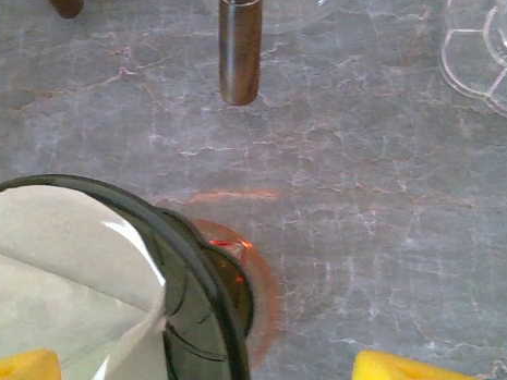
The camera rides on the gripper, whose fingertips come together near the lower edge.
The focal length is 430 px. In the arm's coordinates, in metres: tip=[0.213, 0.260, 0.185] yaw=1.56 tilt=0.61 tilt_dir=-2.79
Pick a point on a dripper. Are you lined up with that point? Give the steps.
Dripper: at (206, 314)
Going straight down, the gripper lands at: (211, 366)
Error right in the picture: about -0.001 m
Error up in the picture: about 0.012 m
Picture right, in the arm's axes = (cos(yaw), sin(yaw)) = (cos(1.56), sin(1.56)) = (0.011, 1.000)
Picture up, in the arm's axes = (-sin(yaw), cos(yaw)) = (-1.000, 0.011)
Move = error right * picture right + error up * picture up = -0.001 * (0.011, 1.000) + 0.012 * (-1.000, 0.011) = (-0.012, -0.001) m
Target = tip + move = (0.213, 0.260) + (-0.012, -0.001) = (0.201, 0.259) m
Distance to move = sqrt((-0.012)^2 + (-0.001)^2) = 0.012 m
Lined up (within 0.02 m)? 0.012 < 0.02, so yes
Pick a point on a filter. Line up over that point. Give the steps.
Filter: at (38, 269)
Going straight down, the gripper lands at: (211, 366)
Error right in the picture: about -0.045 m
Error up in the picture: about 0.022 m
Picture right, in the arm's axes = (cos(yaw), sin(yaw)) = (cos(1.56), sin(1.56)) = (0.011, 1.000)
Picture up, in the arm's axes = (-sin(yaw), cos(yaw)) = (-1.000, 0.011)
Move = error right * picture right + error up * picture up = -0.045 * (0.011, 1.000) + 0.022 * (-1.000, 0.011) = (-0.022, -0.045) m
Target = tip + move = (0.213, 0.260) + (-0.022, -0.045) = (0.191, 0.215) m
Distance to move = sqrt((-0.022)^2 + (-0.045)^2) = 0.050 m
Lined up to begin with (within 0.02 m)? 0.050 >= 0.02, so no
